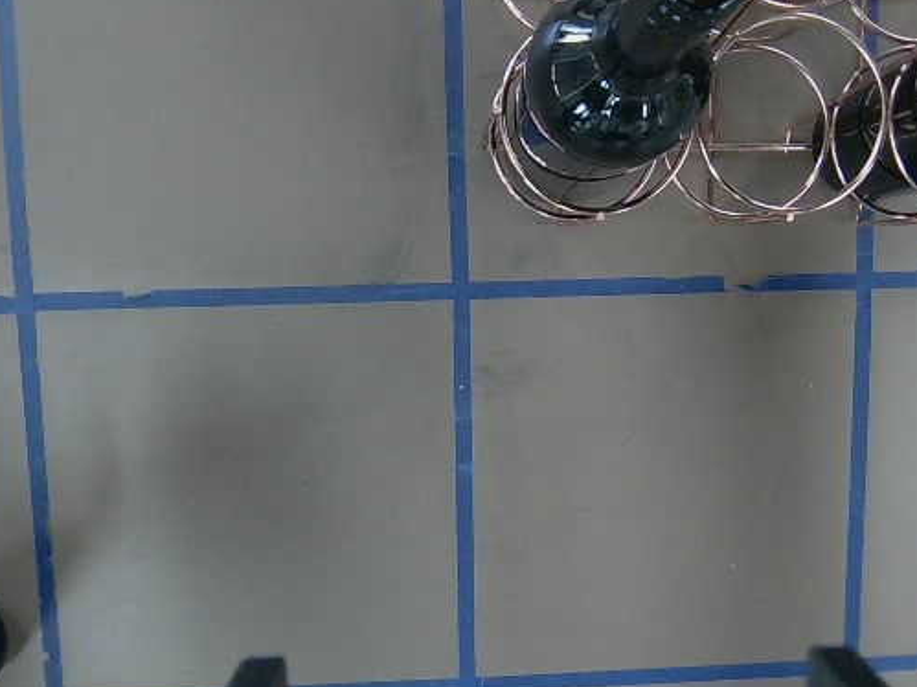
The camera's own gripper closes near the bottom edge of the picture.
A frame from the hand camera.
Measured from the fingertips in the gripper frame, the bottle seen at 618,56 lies 3.4 cm right, 14.7 cm up and 13.6 cm forward.
